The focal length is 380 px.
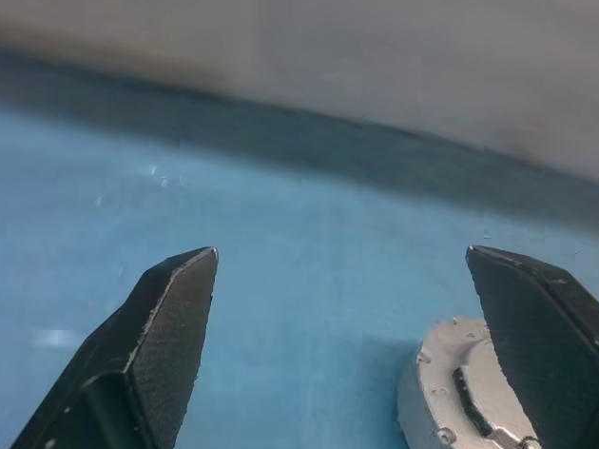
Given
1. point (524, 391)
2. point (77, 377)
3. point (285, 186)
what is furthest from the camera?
point (285, 186)

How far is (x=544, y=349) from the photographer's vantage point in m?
0.07

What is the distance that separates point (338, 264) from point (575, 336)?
21.3cm

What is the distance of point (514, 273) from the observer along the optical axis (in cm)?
8.0

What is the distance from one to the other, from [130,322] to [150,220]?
216 millimetres

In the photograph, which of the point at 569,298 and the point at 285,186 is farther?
the point at 285,186

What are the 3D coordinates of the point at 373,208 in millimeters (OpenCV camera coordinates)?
(70, -15, 357)

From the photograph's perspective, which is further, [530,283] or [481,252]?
[481,252]

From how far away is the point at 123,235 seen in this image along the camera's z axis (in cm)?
24.6

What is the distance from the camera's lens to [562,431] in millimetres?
68

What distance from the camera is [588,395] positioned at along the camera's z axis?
62 millimetres

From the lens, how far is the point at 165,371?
70 mm

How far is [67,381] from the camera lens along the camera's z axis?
2.27 inches

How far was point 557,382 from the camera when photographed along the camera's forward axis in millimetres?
68

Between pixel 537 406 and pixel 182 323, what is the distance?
2.96 inches

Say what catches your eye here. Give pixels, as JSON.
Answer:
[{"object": "lid", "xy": [454, 400]}, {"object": "blue desk", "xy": [283, 243]}]

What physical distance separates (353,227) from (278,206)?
0.219 ft

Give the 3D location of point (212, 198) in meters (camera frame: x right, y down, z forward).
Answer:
(-0.071, -0.021, 0.307)
